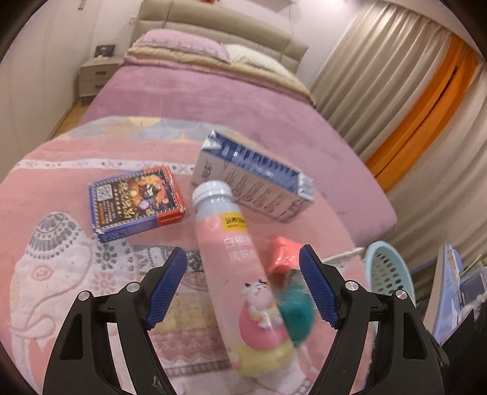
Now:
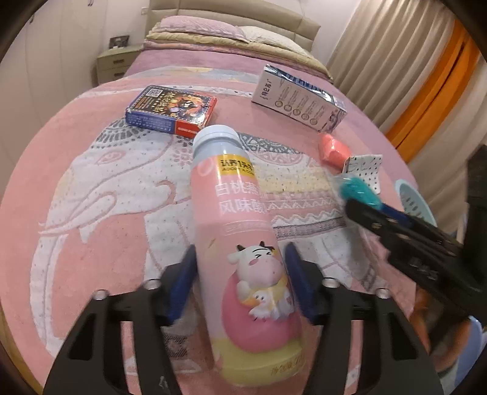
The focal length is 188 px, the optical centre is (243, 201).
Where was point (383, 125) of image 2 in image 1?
[365, 152]
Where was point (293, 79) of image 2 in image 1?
[245, 155]
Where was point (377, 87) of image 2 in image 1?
[361, 113]
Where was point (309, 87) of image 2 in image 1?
[266, 167]
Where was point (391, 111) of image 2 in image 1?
[373, 138]
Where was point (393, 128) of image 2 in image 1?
[375, 154]
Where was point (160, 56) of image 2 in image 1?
[136, 75]
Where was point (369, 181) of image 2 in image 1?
hidden
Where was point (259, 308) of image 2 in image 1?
moved
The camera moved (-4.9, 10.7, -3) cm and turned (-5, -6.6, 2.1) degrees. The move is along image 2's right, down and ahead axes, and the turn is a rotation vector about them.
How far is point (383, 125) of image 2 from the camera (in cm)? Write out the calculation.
In image 1: (365, 152)
Lens distortion: too large to triangulate
Depth by eye ≈ 142.9 cm
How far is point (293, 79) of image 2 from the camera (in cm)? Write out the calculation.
In image 1: (245, 155)
Lens distortion: too large to triangulate
Depth by eye ≈ 21.8 cm
